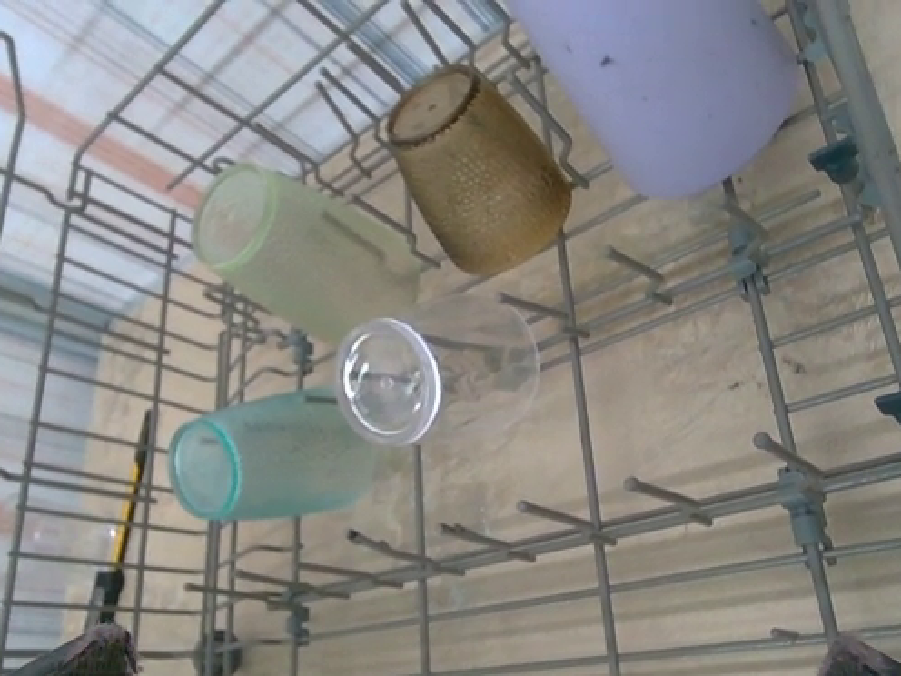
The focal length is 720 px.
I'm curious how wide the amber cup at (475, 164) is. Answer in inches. 2.6 in
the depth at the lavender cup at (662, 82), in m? 0.269 m
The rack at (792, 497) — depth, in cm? 26.8 cm
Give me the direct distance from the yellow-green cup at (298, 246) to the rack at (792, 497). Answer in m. 0.261 m
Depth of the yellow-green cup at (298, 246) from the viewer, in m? 0.369 m
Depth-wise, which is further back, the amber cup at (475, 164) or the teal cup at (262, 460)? The teal cup
